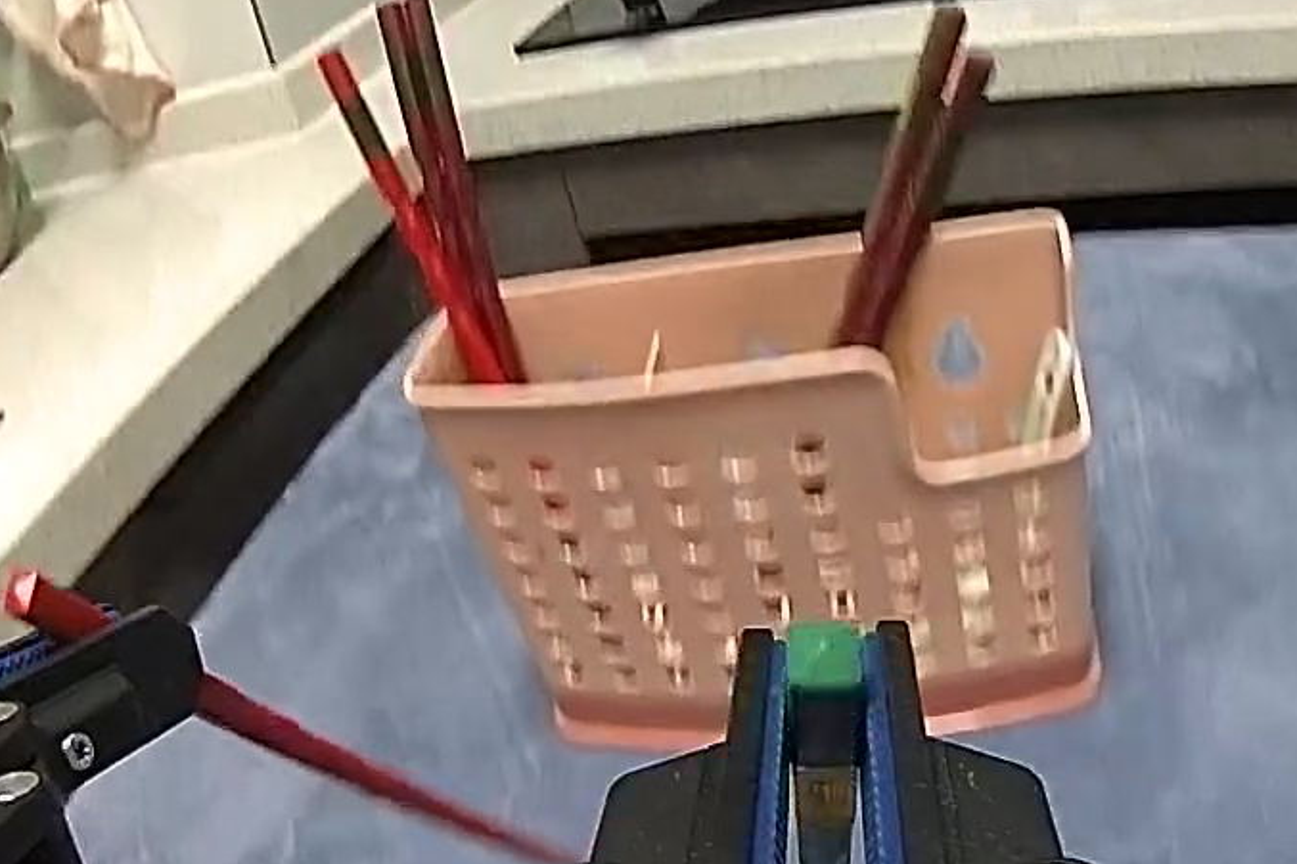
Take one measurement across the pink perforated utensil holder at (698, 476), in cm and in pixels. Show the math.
Real size ≈ 17.8 cm
Edge pixels: (478, 536), (1084, 459)
Size in pixels = √((1084 - 478)² + (536 - 459)²) = 611 px
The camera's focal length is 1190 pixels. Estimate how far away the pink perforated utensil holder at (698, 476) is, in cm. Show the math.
Depth = focal length × real size / size in pixels = 1190 × 17.8 / 611 = 34.7 cm
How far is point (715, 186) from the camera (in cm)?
85.4
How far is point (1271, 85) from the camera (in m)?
0.742
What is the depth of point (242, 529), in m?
0.624
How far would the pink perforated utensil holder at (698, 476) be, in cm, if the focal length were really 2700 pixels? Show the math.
Depth = focal length × real size / size in pixels = 2700 × 17.8 / 611 = 78.7 cm
